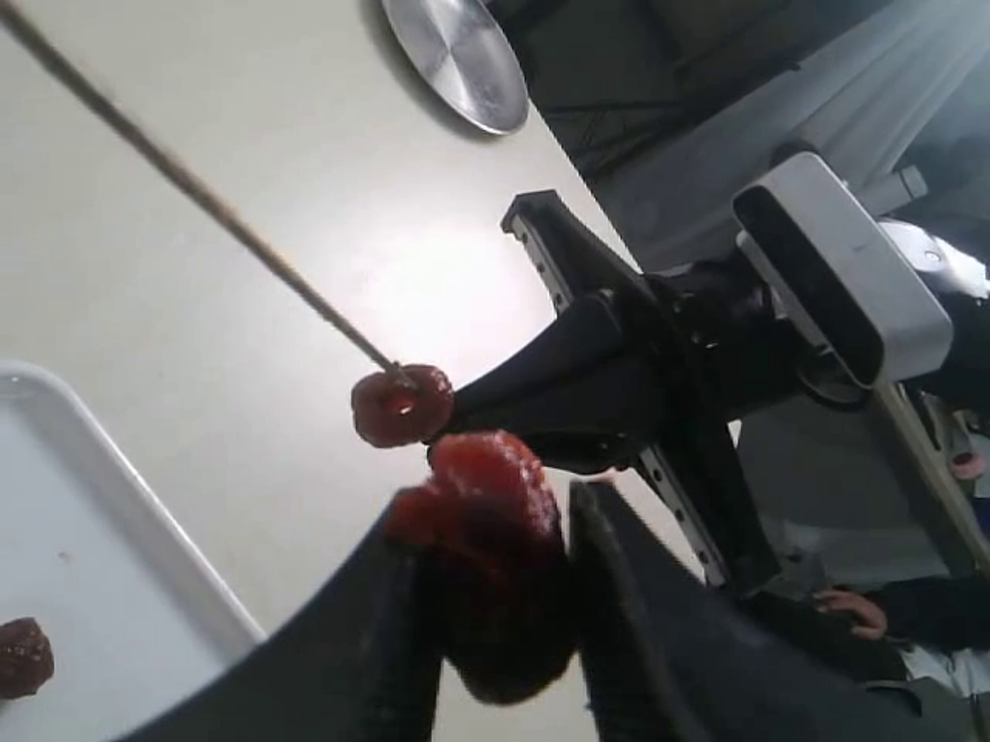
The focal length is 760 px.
In the eye-in-hand camera, how far vertically is the white tray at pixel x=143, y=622 from the gripper's approach line? In inches, please. No need to be exact.
6 down
How much do the fingers need to go left or right to get in line with the white tray? In inches, please. No need to be exact.
6 to the left
Question for the scene: gripper goes 3 inches ahead in its facing direction — is the white tray still beyond it?
Yes.
